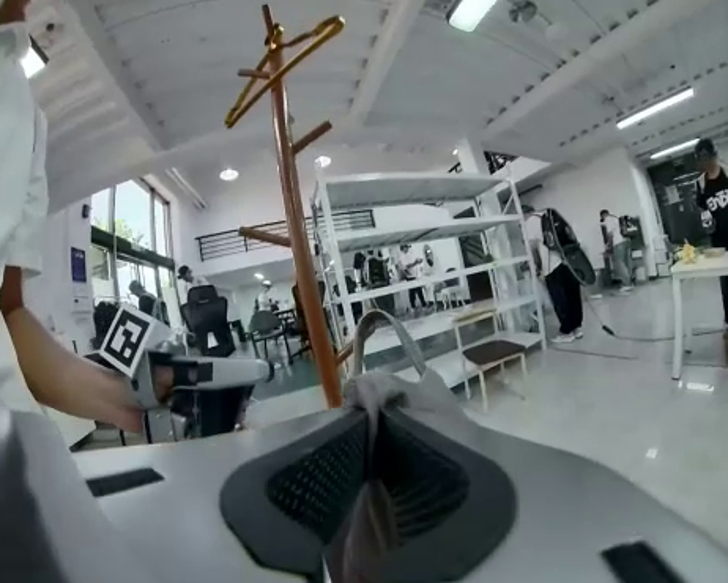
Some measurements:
the point at (552,289) observed depth (m) ... 2.20
extra camera distance the point at (182,218) compared to the point at (446,361) (m) ... 4.22
the point at (511,267) / the point at (363,76) distance (m) ... 2.59
the point at (361,117)/the point at (511,267) farther from lens ... point at (511,267)
